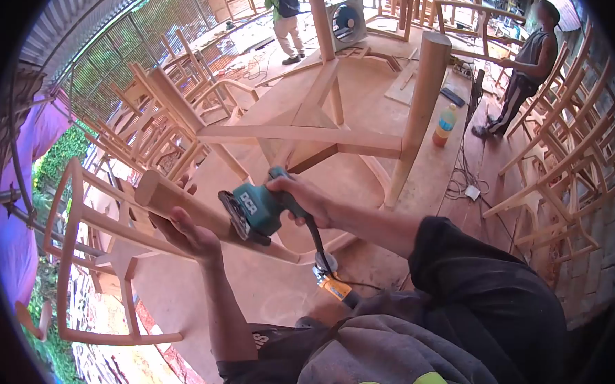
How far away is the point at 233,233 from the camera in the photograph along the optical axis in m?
0.344

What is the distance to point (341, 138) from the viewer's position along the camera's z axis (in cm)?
51.3

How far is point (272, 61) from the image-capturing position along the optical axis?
2.924m

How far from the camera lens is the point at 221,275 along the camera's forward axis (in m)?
0.300

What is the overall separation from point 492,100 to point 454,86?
1.609 m

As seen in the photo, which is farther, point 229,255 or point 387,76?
point 387,76

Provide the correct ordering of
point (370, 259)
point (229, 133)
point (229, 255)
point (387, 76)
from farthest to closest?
point (387, 76)
point (229, 255)
point (370, 259)
point (229, 133)

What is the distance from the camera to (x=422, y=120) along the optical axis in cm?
35.1

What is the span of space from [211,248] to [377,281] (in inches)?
25.72

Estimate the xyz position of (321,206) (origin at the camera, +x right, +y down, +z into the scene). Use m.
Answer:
(0.023, 0.024, 0.346)

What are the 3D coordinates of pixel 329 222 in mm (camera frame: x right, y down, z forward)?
(38, 53, 360)

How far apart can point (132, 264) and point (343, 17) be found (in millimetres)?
2019

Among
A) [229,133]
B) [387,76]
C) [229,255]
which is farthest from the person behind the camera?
[387,76]

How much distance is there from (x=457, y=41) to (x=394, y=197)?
1.880 metres

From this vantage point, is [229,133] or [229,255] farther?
[229,255]

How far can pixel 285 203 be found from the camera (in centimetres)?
37.5

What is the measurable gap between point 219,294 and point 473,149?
2189 mm

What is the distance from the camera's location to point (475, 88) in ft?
3.265

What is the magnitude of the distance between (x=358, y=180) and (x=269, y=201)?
63.0 centimetres

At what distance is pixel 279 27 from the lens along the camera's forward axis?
7.891 feet

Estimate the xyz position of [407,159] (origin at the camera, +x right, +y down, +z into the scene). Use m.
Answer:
(0.245, -0.080, 0.474)

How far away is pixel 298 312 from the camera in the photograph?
0.734 m
